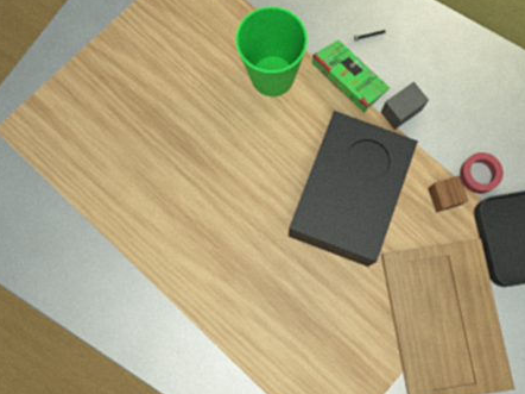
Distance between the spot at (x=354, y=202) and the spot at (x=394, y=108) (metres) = 0.139
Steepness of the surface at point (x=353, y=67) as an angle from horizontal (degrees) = 29
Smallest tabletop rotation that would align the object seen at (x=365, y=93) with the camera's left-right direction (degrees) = 46
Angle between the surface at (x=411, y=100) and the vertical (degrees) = 90
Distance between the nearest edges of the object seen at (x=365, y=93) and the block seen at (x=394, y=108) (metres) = 0.014
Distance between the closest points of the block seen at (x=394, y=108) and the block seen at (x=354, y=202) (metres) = 0.028
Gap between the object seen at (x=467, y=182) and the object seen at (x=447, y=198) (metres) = 0.012
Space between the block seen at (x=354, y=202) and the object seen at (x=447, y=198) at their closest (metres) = 0.038
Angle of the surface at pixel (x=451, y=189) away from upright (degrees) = 90
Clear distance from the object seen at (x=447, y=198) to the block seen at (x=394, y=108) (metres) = 0.086
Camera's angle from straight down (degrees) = 12
